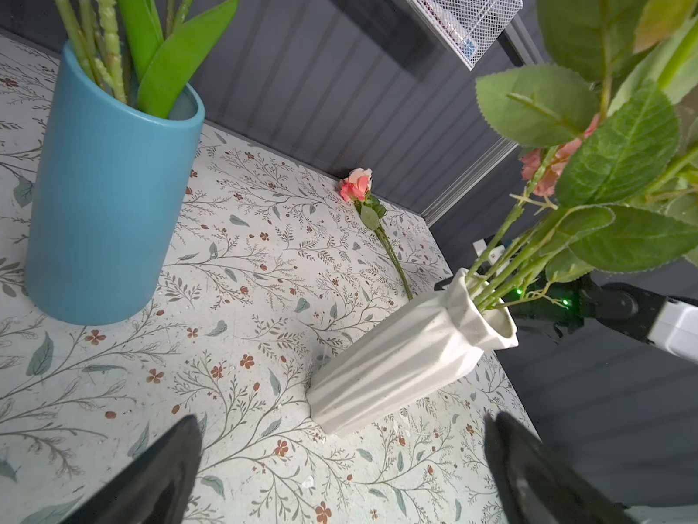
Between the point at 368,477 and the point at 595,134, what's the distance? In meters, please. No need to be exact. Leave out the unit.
0.39
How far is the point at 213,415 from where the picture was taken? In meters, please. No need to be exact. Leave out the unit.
0.30
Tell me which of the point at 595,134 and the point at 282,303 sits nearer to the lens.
point at 595,134
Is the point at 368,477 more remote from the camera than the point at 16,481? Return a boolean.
true
